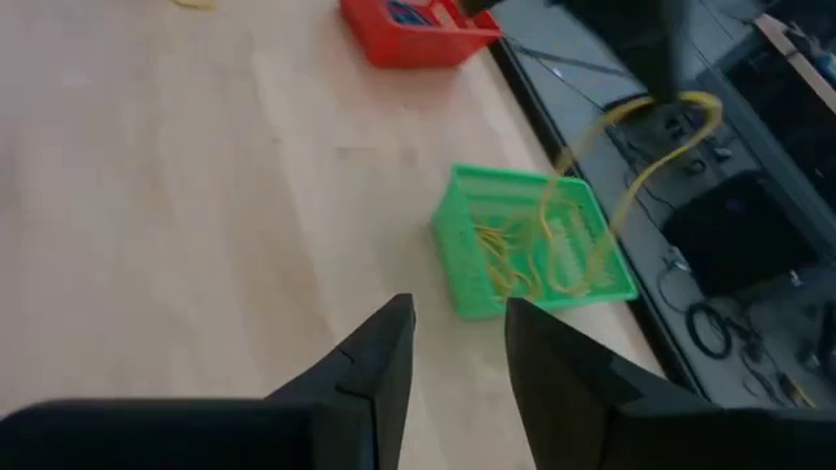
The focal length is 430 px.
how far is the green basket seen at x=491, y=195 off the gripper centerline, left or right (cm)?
4.7 centimetres right
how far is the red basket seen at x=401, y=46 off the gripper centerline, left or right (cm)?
2.9 centimetres left
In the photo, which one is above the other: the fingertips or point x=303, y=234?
point x=303, y=234
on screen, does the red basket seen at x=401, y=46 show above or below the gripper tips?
above
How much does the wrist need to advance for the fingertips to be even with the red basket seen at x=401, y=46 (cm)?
approx. 33.4 centimetres
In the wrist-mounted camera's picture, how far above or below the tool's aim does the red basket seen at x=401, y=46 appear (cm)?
8.4 centimetres up
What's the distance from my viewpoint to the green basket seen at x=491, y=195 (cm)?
approx. 34.8 centimetres
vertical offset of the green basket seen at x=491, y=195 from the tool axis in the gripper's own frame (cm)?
3.4 centimetres down
